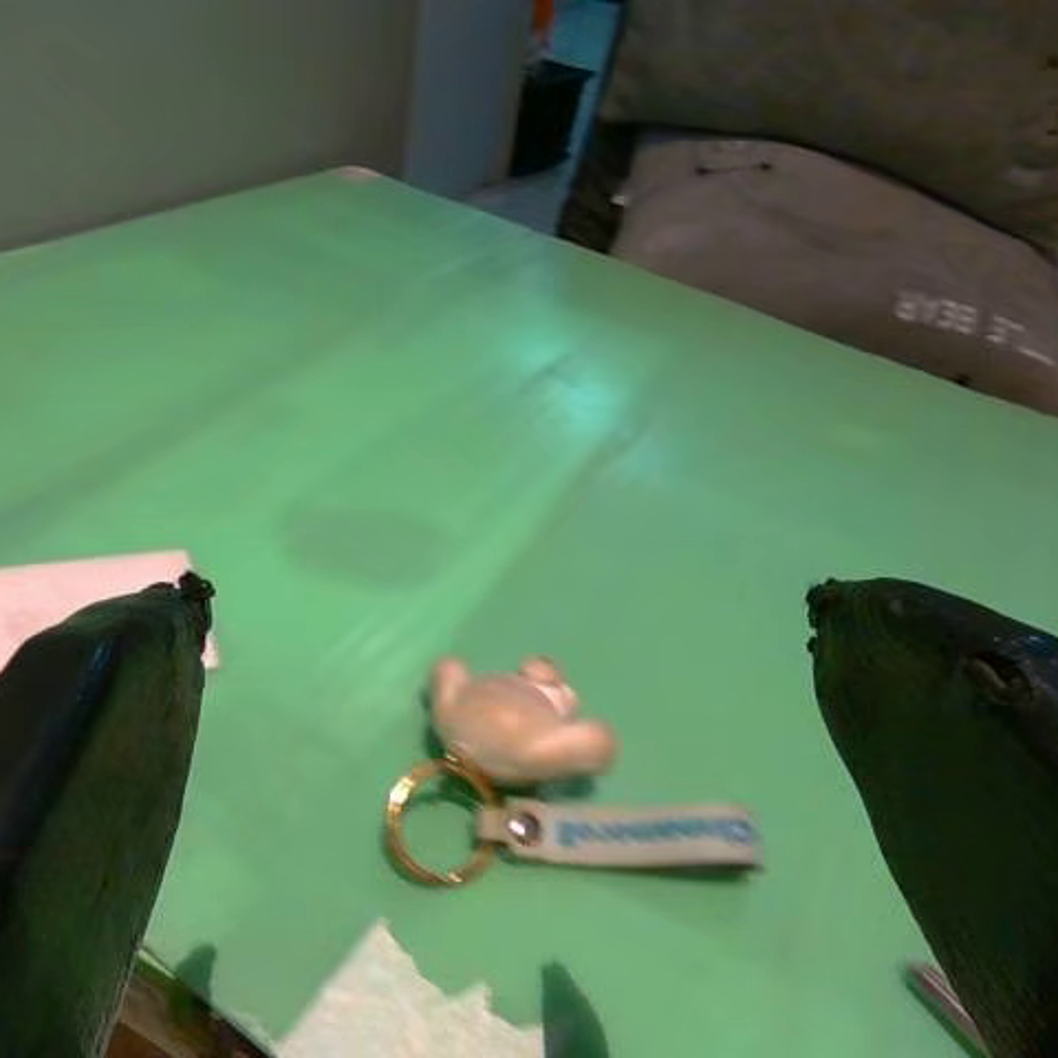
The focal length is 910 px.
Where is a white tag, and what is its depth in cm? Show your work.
Pixel: (591, 836)
Edges: (478, 830), (758, 838)
Apparent span = √((758 − 478)² + (838 − 830)²) = 280 px
True span ≈ 7.1 cm
Depth = focal length × true span ÷ apparent span = 910 × 7.1 ÷ 280 = 23.1 cm
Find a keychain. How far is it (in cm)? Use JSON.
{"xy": [514, 732], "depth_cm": 23.0}
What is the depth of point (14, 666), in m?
0.075
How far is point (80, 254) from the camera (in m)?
0.473
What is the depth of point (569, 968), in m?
0.210
